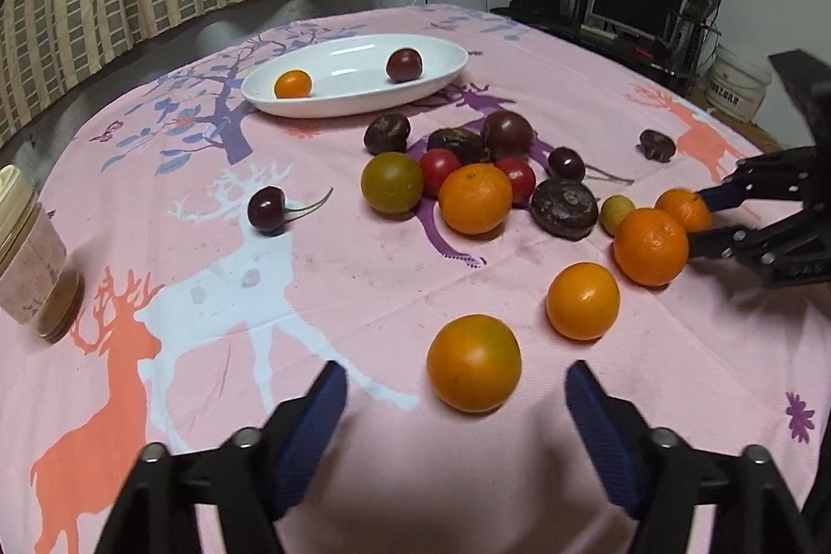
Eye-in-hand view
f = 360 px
**What width must the gripper clear to close on the orange fruit seen at (475, 355)?**
Close to 0.035 metres.

**The orange fruit seen at (475, 355) or the white plate, farther from camera?**
That's the white plate.

